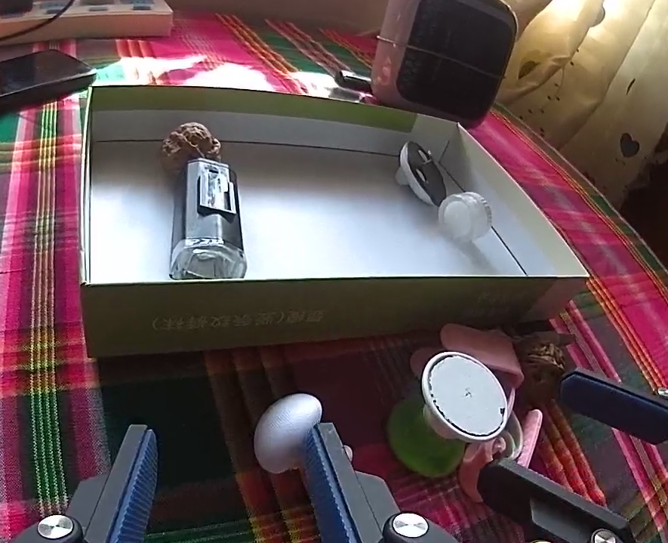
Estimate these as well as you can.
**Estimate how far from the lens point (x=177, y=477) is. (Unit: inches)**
4.8

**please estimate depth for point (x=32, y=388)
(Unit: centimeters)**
12.2

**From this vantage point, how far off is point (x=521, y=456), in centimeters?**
15.5

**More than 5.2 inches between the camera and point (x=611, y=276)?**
yes

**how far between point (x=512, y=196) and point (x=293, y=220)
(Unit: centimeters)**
14.3

